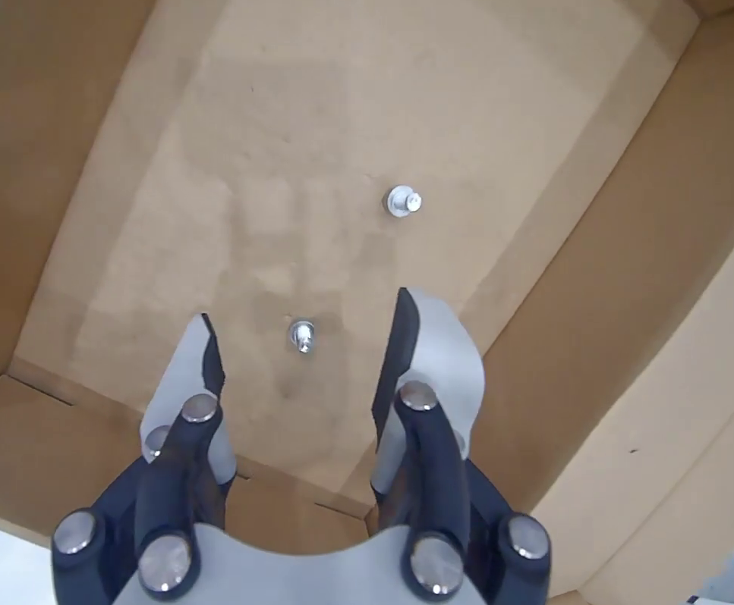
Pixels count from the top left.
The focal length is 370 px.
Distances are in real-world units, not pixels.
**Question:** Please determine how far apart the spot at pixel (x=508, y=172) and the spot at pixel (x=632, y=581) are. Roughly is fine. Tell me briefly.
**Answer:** approx 299 millimeters

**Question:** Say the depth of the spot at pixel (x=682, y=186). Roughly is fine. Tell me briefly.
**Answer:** 151 millimeters or so.

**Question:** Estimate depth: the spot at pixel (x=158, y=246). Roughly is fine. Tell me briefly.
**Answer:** I'd estimate 148 millimeters.

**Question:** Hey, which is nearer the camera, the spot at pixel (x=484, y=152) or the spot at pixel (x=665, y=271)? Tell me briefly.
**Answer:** The spot at pixel (x=665, y=271) sits closer.

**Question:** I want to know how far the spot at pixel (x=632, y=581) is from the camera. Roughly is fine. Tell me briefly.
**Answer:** It's 270 millimeters away.

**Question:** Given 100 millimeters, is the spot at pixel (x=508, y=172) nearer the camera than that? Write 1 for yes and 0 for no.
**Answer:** 0

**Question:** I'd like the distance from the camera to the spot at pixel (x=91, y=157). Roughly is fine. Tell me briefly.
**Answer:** The spot at pixel (x=91, y=157) sits about 130 millimeters away.

